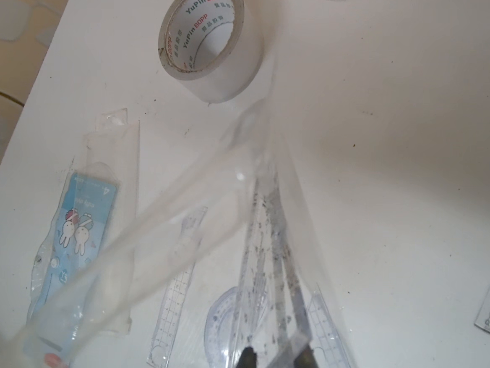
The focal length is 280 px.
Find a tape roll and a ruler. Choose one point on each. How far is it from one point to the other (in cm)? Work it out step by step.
Tape roll: at (209, 36), depth ≈ 31.4 cm
Ruler: at (168, 322), depth ≈ 28.9 cm
Offset in the image plane ≈ 28.9 cm
Depth offset = 31.4 - 28.9 = 2.5 cm
Distance = √(offset in the image plane² + depth offset²) = √(28.9² + 2.5²) = 29.0 cm
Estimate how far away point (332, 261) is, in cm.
23.9
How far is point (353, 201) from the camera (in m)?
0.240
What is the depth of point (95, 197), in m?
0.347
